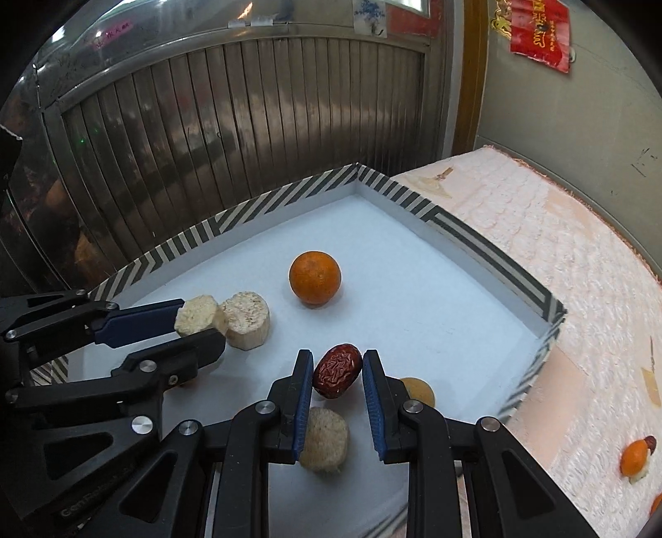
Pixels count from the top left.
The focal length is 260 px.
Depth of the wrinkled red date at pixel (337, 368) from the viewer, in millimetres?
Looks like 115 millimetres.
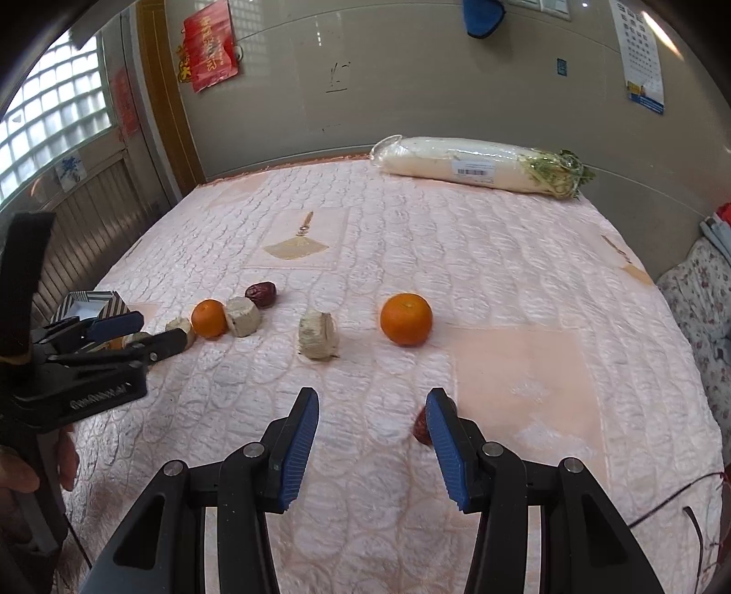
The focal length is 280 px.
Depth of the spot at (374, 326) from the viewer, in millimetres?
Looks like 202 millimetres.
